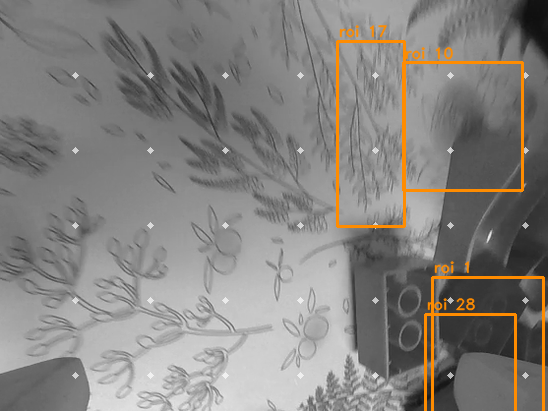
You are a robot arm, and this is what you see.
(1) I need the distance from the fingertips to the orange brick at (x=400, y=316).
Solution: roughly 9.4 centimeters
